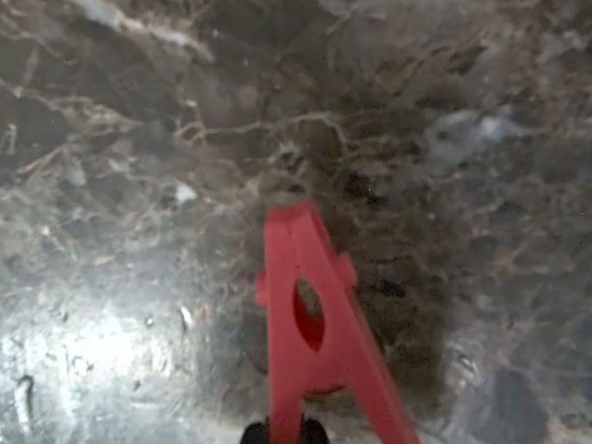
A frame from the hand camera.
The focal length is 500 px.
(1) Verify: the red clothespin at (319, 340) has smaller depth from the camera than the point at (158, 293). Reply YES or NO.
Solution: YES
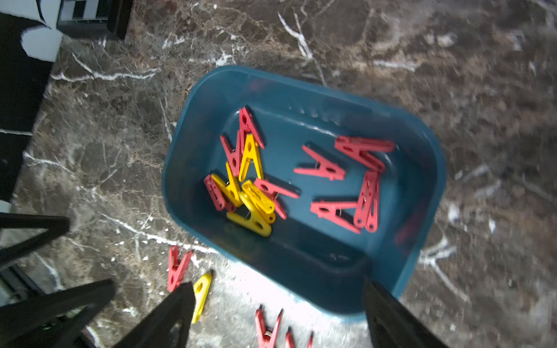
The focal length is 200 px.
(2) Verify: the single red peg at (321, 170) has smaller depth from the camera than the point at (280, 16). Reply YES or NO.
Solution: YES
